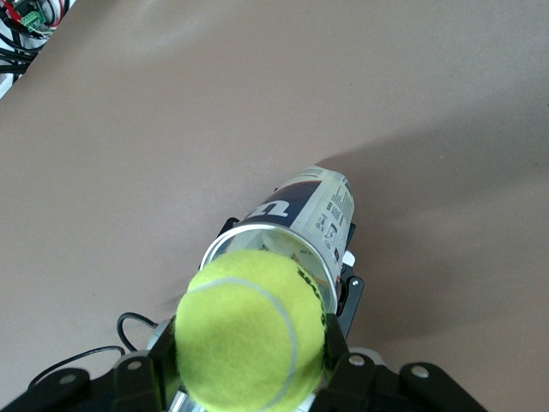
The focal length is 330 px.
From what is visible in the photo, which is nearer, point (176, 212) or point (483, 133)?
point (483, 133)

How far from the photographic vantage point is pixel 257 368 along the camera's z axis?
0.118m

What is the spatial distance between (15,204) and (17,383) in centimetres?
42.1

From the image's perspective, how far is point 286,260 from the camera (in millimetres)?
141

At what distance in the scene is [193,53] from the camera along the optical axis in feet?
1.249

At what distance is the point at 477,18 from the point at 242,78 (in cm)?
22.9

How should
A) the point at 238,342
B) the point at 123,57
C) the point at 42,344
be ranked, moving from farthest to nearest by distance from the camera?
the point at 42,344
the point at 123,57
the point at 238,342

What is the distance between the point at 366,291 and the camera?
382 mm

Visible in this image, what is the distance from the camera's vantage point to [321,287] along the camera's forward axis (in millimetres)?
179

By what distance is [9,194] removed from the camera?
56.0 cm

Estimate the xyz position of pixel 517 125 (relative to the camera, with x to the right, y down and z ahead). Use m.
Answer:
(0.216, -0.073, 0.294)

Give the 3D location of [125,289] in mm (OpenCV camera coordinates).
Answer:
(-237, 130, 520)

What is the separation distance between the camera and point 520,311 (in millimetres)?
330

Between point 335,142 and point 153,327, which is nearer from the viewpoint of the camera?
point 335,142

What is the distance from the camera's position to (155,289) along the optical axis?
1.628ft

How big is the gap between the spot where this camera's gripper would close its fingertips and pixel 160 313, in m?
0.395

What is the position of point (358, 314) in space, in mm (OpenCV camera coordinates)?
(98, 127, 392)

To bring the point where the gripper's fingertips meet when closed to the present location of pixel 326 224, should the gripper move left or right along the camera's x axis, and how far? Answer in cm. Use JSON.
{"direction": "right", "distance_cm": 4.2}

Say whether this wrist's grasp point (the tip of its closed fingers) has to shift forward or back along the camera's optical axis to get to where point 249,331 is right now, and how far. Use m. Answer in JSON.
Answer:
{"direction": "back", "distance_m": 0.044}

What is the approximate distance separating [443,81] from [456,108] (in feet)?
0.092

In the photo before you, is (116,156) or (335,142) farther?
(116,156)

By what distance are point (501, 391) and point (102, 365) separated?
0.608 metres

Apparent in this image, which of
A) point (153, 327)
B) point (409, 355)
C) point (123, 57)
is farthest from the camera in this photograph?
point (153, 327)

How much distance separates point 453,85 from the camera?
0.303 meters

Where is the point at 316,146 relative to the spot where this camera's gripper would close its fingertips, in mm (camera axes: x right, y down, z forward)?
(55, -126, 196)

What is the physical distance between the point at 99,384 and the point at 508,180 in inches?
13.73

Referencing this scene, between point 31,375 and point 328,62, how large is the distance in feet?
2.691
